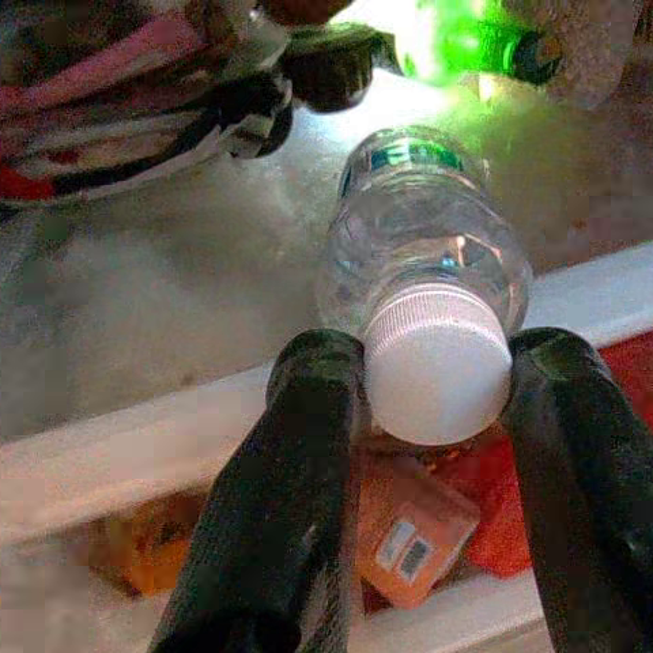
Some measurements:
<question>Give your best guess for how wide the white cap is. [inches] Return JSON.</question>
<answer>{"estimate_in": 1.0}</answer>
